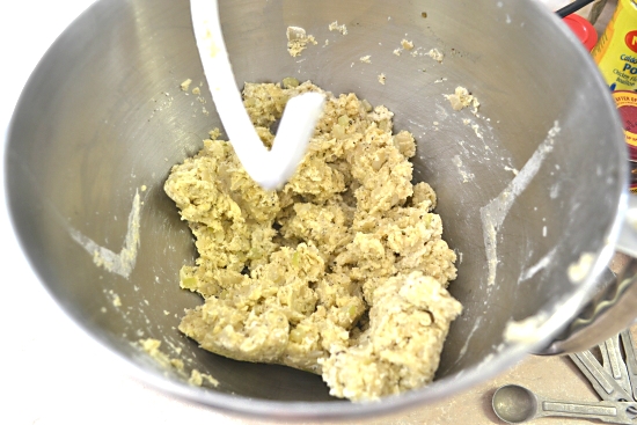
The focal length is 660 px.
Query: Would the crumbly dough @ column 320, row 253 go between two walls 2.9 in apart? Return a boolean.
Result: False
